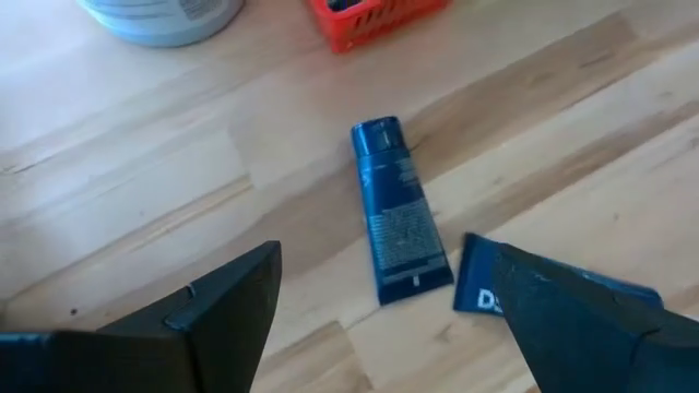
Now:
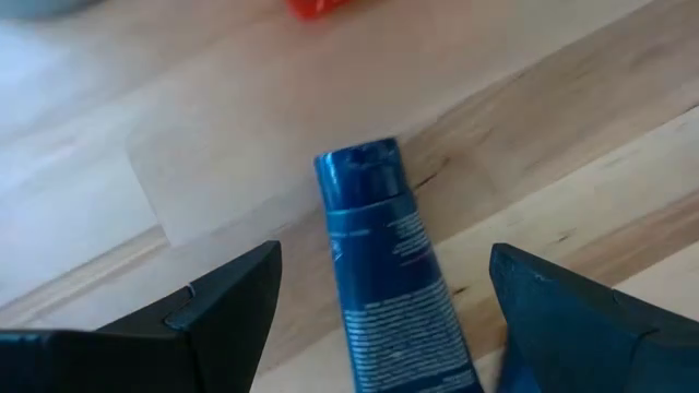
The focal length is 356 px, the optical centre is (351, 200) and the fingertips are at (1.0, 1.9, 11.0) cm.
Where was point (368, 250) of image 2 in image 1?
[383, 177]
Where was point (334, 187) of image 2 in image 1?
[363, 143]
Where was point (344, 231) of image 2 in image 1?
[369, 167]
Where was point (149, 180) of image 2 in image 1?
[240, 146]
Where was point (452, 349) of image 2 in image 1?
[432, 241]
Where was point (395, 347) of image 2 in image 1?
[399, 238]
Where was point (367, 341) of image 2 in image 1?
[382, 234]
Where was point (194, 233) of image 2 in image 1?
[271, 178]
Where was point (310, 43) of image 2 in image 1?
[341, 68]
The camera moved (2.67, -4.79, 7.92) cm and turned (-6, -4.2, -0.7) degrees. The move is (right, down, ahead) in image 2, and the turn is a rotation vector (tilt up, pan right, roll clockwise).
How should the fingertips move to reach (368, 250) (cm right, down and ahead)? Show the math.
Match in image 1: (383, 177)
Lens distortion: small
With the camera's turn undone = (383, 177) rotated by (6, 4.2, 0.7) degrees = (411, 139)
Disparity in y = 139 - 250 = -111 px
Pixels from centre = 139 - 200 = -61 px
Depth = (focal length × move down - pixels from centre × move ahead) / disparity = (356 × (-4.79) - (-61) × 7.92) / (-111) = (-1705.24 - (-483.12)) / (-111) = -1222.12 / (-111) = 11.0 cm
Right of the camera = (x - centre x) × depth / focal length = (368 - 351) × 11.0 / 356 = 0.5 cm
Down from the camera = (y - centre y) × depth / focal length = (250 - 200) × 11.0 / 356 = 1.5 cm
Offset = (right, down, depth) - fingertips = (0.5, 1.5, 11.0) - (1.0, 1.9, 11.0) = (-0.5, -0.4, 0.0) cm
Between the fingers? yes
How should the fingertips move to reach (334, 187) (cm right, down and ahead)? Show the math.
Match in image 1: (363, 143)
Lens distortion: small
With the camera's turn undone = (363, 143) rotated by (6, 4.2, 0.7) degrees = (391, 104)
Disparity in y = 104 - 187 = -83 px
Pixels from centre = 104 - 200 = -96 px
Depth = (focal length × move down - pixels from centre × move ahead) / disparity = (356 × (-4.79) - (-96) × 7.92) / (-83) = (-1705.24 - (-760.32)) / (-83) = -944.92 / (-83) = 11.4 cm
Right of the camera = (x - centre x) × depth / focal length = (334 - 351) × 11.4 / 356 = -0.5 cm
Down from the camera = (y - centre y) × depth / focal length = (187 - 200) × 11.4 / 356 = -0.4 cm
Offset = (right, down, depth) - fingertips = (-0.5, -0.4, 11.4) - (1.0, 1.9, 11.0) = (-1.5, -2.3, 0.4) cm
Between the fingers? no
